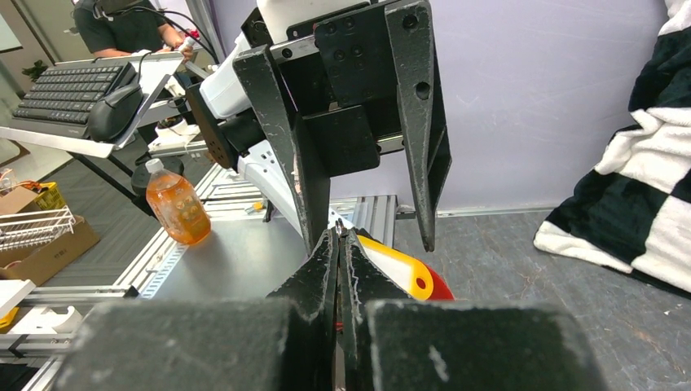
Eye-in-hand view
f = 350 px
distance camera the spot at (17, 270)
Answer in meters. It's about 2.072 m away.
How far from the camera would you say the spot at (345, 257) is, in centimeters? Approximately 10.9 cm.
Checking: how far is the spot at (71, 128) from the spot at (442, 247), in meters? The distance is about 0.649 m.
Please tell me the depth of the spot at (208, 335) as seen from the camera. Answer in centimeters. It's about 3.2 cm away.
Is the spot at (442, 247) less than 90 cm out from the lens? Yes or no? Yes
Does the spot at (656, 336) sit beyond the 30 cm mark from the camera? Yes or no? Yes
